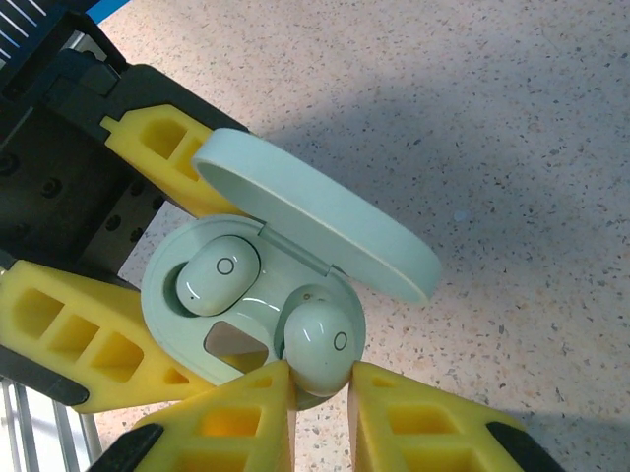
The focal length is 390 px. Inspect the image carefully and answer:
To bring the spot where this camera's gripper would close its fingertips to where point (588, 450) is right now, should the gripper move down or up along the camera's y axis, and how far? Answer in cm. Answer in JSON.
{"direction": "down", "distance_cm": 6.6}

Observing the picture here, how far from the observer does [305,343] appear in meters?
0.082

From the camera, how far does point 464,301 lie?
22.3 cm

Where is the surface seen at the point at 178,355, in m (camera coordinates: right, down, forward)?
(-0.033, 0.028, 0.092)

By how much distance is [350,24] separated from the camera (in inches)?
13.14

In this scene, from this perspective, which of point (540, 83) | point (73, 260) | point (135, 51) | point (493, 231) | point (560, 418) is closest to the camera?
point (73, 260)

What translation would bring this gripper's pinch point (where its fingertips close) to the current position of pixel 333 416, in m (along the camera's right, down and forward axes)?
(0.008, 0.067, 0.128)

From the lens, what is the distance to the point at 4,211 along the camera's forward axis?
10.7 cm

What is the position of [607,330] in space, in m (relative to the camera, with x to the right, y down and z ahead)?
(0.151, 0.047, 0.197)

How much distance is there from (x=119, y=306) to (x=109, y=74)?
6.3 cm

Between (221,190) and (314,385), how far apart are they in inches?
1.98

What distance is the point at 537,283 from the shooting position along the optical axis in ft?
0.706

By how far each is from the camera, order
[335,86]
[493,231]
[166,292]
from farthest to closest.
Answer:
1. [335,86]
2. [493,231]
3. [166,292]

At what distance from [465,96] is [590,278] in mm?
146

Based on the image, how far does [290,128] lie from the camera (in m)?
0.310

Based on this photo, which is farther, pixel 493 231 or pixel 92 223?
pixel 493 231

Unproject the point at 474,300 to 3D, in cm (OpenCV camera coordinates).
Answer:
(9.2, 3.5, 22.2)

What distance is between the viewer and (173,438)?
0.195 feet

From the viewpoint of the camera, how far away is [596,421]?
0.185 meters

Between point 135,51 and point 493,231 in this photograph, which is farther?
point 135,51

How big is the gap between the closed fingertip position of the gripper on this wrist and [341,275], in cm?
2.7

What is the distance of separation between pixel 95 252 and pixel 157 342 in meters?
0.065

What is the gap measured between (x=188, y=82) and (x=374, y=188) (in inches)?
8.84

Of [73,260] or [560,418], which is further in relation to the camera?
[560,418]

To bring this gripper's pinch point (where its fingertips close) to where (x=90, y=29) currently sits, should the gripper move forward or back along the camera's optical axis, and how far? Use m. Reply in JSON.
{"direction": "forward", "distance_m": 0.024}

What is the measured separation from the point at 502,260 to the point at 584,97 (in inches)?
4.90

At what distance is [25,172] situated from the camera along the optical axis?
108mm
